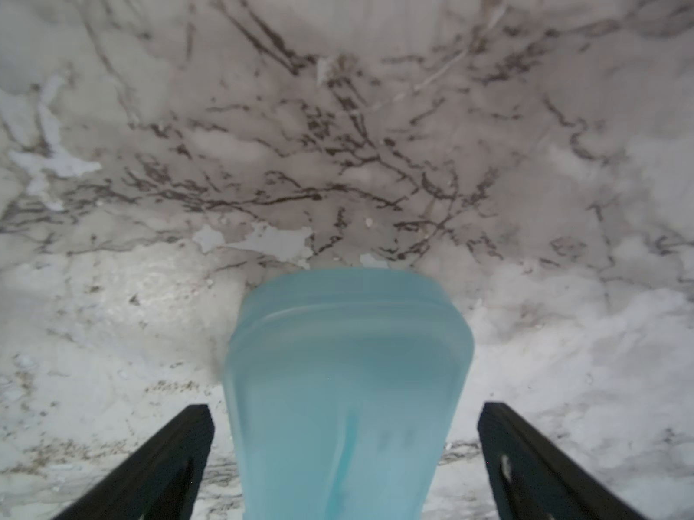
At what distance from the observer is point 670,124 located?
0.275 ft

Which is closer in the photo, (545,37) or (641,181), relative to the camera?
(545,37)

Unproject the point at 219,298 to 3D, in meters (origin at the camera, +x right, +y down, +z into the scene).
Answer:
(-0.039, 0.011, 0.088)

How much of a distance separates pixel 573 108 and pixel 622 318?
8.5 cm

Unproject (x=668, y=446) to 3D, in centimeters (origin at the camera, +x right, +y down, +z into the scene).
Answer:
(18.2, 9.9, 17.2)

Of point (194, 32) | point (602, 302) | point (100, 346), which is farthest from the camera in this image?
point (602, 302)

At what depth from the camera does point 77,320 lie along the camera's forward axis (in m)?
0.085

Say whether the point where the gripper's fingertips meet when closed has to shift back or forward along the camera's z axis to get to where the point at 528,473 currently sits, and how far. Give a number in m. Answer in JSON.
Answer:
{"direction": "back", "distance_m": 0.017}

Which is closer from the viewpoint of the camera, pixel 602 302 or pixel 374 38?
pixel 374 38

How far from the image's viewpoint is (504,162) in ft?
0.269

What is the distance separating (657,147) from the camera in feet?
0.284

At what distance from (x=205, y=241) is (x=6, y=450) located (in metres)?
0.115

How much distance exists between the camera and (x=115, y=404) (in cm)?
10.1

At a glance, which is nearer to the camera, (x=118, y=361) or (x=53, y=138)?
(x=53, y=138)

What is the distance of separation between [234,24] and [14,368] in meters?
0.118

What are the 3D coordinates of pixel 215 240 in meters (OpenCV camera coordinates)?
(-0.037, -0.005, 0.080)

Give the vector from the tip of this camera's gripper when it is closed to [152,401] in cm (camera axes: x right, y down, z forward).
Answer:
(-6.8, -0.2, 0.8)

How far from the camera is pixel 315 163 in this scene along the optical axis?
75mm

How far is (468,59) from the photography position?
0.227ft

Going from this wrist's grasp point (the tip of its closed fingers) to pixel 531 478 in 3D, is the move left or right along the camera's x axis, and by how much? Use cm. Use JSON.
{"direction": "right", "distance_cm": 5.0}

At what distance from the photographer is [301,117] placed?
2.74 inches

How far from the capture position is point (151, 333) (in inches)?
3.57

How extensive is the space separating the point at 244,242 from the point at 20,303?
0.218 ft

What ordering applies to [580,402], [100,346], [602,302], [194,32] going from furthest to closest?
[580,402]
[602,302]
[100,346]
[194,32]

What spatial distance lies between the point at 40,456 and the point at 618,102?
221 millimetres

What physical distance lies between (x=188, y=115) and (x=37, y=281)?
63 millimetres

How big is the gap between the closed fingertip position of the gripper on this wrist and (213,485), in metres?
0.083
